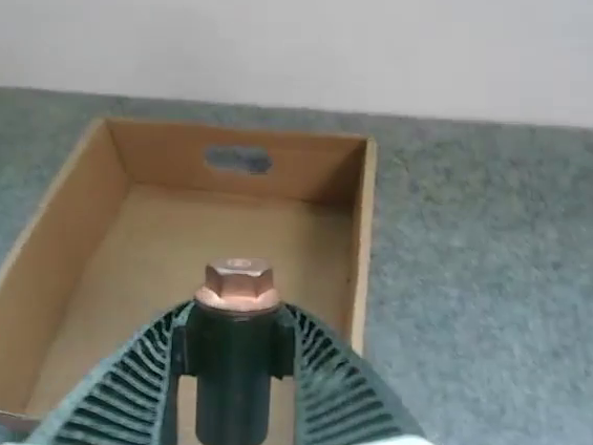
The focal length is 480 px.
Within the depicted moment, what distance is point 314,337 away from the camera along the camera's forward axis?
0.109 meters

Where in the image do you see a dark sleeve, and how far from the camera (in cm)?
(234, 382), 11.3 cm

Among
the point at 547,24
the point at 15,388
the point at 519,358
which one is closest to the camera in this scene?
the point at 15,388

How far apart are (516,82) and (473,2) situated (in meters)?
0.077

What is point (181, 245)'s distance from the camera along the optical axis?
33.0 centimetres

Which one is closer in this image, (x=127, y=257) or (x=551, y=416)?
(x=551, y=416)

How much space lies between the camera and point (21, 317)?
255 mm

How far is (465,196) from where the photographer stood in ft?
1.153

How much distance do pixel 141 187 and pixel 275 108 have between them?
13.5cm

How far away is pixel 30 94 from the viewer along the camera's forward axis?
429 mm

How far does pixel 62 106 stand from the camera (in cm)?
41.9

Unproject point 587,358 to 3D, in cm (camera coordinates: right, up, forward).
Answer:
(16.4, -7.7, 27.8)

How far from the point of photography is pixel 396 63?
364mm

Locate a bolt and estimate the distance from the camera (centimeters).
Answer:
(234, 284), 11.2 centimeters

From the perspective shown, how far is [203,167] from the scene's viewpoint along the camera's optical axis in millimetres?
341

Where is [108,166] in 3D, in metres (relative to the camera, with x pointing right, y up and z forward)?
(-0.130, 0.039, 0.324)

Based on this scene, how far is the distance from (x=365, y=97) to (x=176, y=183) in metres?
0.169

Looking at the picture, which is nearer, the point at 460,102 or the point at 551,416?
the point at 551,416

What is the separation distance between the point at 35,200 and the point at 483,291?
0.323 meters
